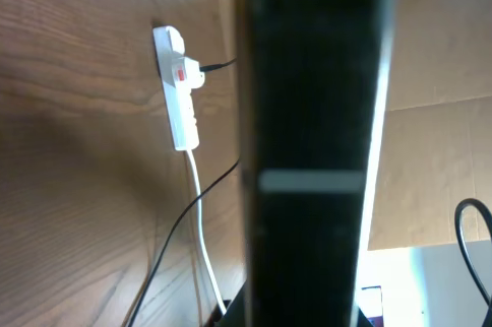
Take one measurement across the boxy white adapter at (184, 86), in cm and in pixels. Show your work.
Real size ~ 20.4 cm
Opposite edges: (173, 27), (196, 146)
Apparent size = sqrt((196 - 173)**2 + (146 - 27)**2) = 121 px
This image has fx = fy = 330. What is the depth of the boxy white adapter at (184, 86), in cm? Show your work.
Depth = focal length * real size / apparent size = 330 * 20.4 / 121 = 55.6 cm
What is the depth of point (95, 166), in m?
0.361
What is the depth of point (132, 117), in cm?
44.7
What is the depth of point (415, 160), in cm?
93.4
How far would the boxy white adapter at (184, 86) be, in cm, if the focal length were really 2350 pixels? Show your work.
Depth = focal length * real size / apparent size = 2350 * 20.4 / 121 = 396.2 cm
